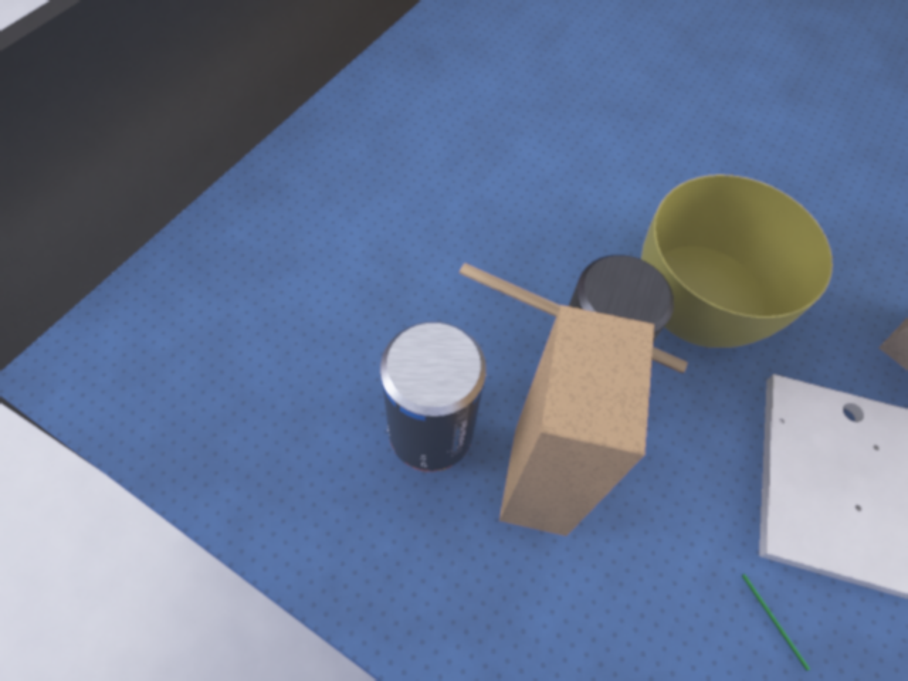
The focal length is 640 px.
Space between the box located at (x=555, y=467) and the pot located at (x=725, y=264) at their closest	12.0 cm
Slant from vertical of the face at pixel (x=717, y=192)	3 deg
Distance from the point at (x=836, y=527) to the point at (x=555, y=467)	26.7 cm
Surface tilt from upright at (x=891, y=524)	90 deg
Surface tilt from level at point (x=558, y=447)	90 deg
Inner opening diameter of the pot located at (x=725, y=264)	13.9 cm
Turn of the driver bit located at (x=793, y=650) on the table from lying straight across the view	63 deg
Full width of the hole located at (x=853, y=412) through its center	1.7 cm
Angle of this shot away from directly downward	29 deg
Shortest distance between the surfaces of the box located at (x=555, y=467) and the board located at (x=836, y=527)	14.1 cm
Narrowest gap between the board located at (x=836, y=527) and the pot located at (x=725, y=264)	3.0 cm
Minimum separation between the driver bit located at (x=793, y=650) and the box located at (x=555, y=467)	12.7 cm
